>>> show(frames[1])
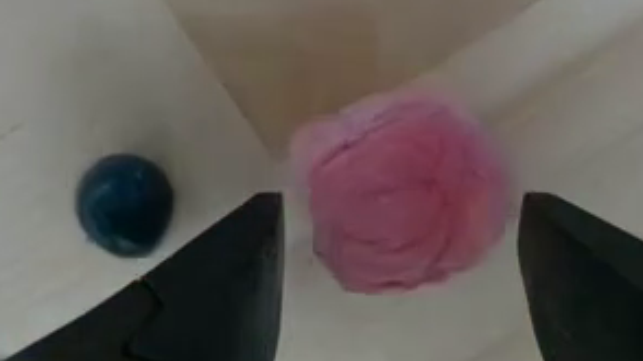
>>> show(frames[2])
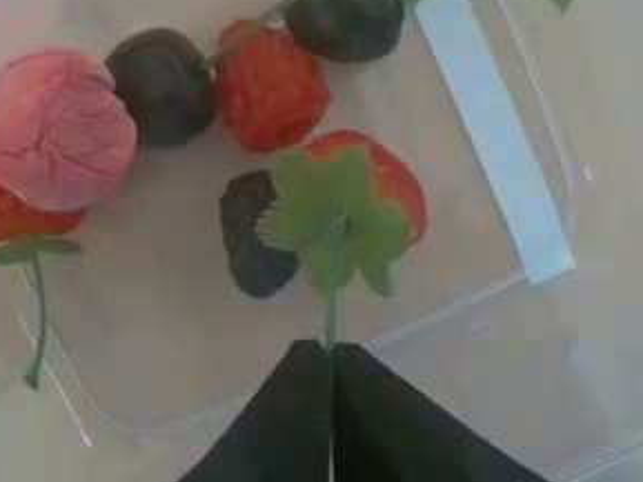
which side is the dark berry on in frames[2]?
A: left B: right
A
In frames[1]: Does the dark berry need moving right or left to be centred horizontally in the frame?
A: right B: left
A
